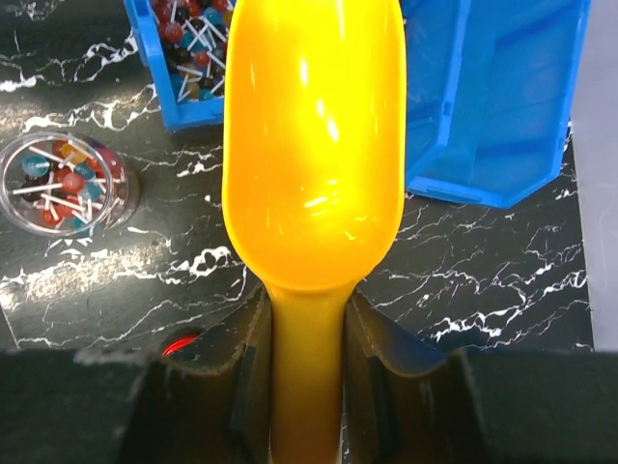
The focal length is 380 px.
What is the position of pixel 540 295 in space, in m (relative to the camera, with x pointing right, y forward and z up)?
(0.327, 0.539, -0.085)

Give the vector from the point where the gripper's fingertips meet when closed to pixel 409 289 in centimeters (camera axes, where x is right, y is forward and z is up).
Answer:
(12.1, 31.5, -4.6)

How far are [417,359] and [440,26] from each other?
0.370 m

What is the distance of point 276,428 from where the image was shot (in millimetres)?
118

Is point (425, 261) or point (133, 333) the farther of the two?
point (425, 261)

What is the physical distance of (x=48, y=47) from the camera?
321 mm

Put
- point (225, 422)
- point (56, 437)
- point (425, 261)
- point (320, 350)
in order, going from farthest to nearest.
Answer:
1. point (425, 261)
2. point (320, 350)
3. point (225, 422)
4. point (56, 437)

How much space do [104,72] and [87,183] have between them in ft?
0.406

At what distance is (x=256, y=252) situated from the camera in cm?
11.9

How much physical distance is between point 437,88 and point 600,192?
345mm

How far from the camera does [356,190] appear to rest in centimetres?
12.6

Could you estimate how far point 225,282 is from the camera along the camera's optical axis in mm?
390

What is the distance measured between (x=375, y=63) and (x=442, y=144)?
0.225 meters

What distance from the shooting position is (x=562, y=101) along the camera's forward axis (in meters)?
0.372

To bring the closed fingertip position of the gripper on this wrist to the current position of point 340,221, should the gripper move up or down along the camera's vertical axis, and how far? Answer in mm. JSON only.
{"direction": "up", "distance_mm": 24}

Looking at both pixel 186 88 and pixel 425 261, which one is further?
pixel 425 261

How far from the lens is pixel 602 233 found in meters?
0.531

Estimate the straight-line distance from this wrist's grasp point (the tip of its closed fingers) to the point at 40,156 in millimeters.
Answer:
227

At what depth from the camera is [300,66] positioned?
13.0 centimetres

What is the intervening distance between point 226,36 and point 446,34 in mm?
203

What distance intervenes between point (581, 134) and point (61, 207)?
0.622m

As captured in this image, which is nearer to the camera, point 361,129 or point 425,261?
point 361,129

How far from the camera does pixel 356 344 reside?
0.294 ft

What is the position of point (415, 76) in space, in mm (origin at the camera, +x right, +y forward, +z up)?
(106, 389, 165)

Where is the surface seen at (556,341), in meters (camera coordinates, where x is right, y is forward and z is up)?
(0.365, 0.560, -0.158)

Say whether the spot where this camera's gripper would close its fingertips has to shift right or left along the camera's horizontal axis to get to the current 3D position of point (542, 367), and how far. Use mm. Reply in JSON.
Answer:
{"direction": "right", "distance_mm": 22}

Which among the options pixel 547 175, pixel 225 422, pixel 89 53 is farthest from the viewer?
pixel 547 175
